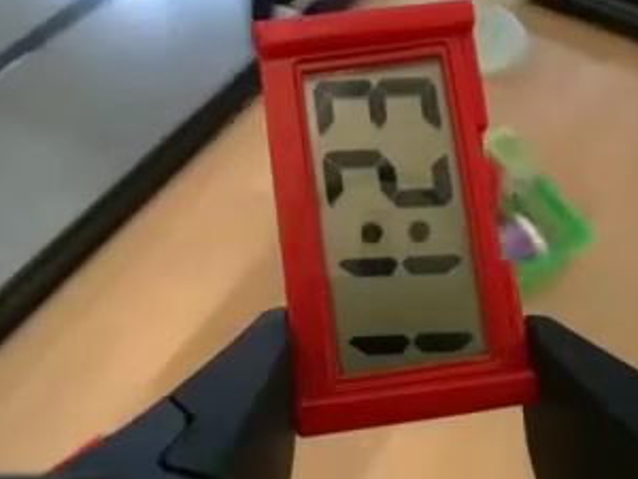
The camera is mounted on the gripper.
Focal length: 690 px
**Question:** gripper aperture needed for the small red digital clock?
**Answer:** Just about 3.1 cm.

